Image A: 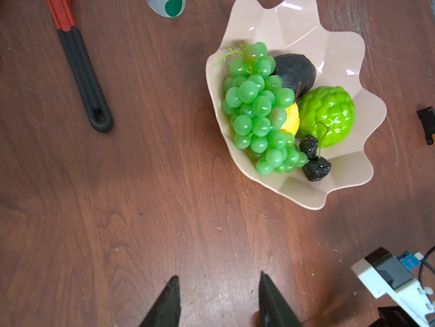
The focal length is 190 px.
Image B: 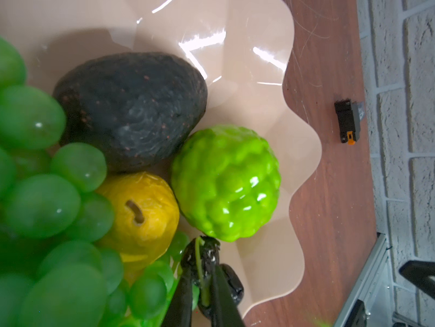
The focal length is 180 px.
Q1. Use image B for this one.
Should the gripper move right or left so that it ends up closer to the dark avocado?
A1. Left.

